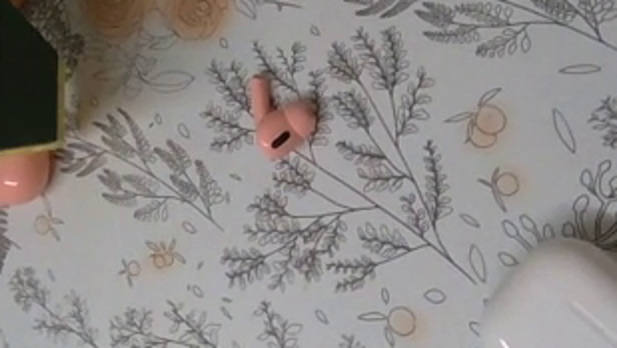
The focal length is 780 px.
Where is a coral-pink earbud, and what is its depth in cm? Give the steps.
Position in the image: (284, 127)
Edges: (256, 119), (312, 110)
Span in the image = sqrt((312 - 256)^2 + (119 - 110)^2) = 57 px
Actual span ≈ 1.9 cm
Depth = focal length * actual span / span in the image = 780 * 1.9 / 57 = 26.0 cm
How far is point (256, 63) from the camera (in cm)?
28.9
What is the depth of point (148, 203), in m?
0.307
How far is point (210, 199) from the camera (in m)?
0.292
